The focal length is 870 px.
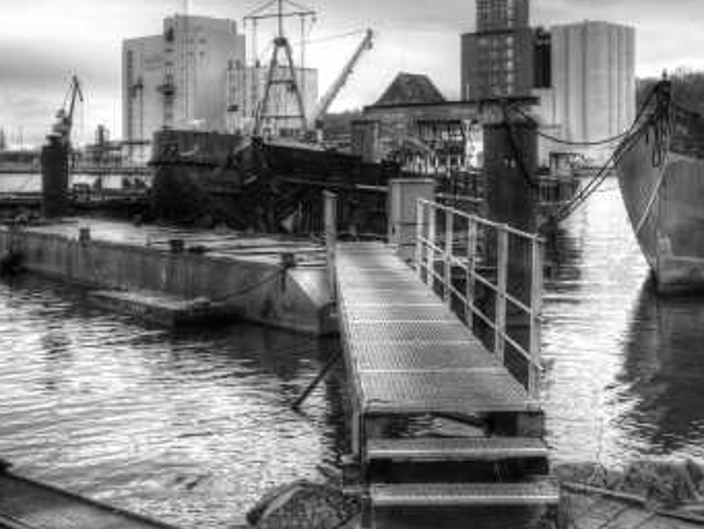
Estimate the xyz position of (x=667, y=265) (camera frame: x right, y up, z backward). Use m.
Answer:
(8.11, -0.01, -22.44)

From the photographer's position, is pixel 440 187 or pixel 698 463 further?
pixel 440 187

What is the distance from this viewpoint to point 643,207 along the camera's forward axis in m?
22.4

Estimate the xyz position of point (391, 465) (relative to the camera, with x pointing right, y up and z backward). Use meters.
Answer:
(0.26, -1.33, -5.97)

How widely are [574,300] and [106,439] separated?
1595cm

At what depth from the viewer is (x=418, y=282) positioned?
42.3 feet

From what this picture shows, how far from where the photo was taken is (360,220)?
38.3 meters

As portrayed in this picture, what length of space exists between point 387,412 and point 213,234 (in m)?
23.5

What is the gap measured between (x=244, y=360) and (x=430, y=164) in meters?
50.5

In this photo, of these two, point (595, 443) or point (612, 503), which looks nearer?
point (612, 503)

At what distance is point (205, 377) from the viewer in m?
14.3

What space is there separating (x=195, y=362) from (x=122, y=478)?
5815mm

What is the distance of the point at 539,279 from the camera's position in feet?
23.5

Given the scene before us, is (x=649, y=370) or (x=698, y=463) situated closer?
(x=698, y=463)

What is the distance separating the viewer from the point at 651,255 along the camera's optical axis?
74.5 feet

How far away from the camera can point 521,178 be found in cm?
1008

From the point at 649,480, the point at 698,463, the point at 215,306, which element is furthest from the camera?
the point at 215,306

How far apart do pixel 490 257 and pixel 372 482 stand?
914cm

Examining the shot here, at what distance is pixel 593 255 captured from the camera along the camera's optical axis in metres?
38.1

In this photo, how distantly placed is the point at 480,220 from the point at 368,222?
29.6 meters

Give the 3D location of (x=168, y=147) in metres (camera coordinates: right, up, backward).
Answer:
(-8.84, 5.63, -41.82)

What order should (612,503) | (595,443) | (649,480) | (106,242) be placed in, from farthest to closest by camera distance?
(106,242) > (595,443) > (649,480) > (612,503)

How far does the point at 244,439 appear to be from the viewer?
35.9ft
